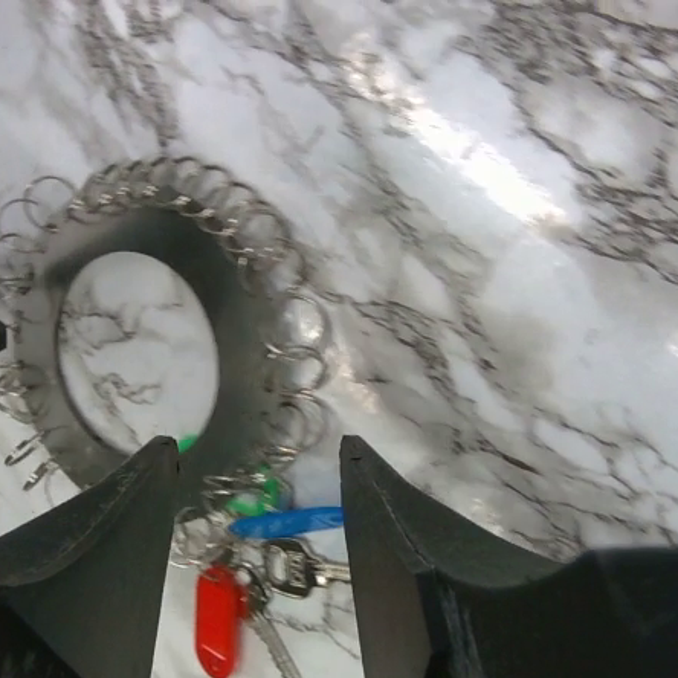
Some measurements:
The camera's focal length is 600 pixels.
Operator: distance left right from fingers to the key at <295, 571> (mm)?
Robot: 12 millimetres to the right
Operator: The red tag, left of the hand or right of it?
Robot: Left
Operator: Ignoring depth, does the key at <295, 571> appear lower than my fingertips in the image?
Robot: Yes
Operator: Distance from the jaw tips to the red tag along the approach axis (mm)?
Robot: Around 7 millimetres
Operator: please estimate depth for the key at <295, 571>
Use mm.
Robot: Around 231 millimetres
